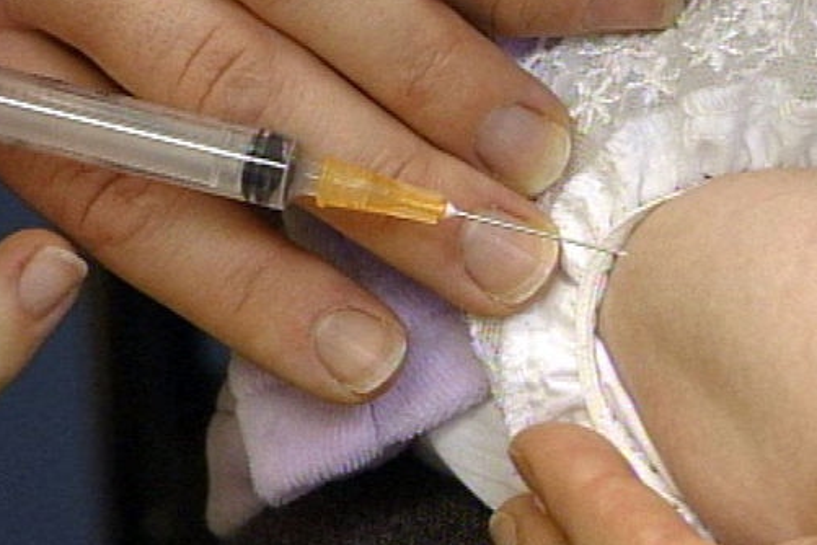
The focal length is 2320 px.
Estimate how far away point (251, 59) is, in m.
0.31
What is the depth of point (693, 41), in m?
0.31
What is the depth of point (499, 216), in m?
0.31
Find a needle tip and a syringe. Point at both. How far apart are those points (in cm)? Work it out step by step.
Needle tip: pixel (529, 230), depth ≈ 30.7 cm
Syringe: pixel (139, 137), depth ≈ 30.8 cm
Difference across the image ≈ 5.3 cm
Depth difference = 30.8 − 30.7 = 0.1 cm
Distance = √(difference across the image² + depth difference²) = √(5.3² + 0.1²) = 5.3 cm
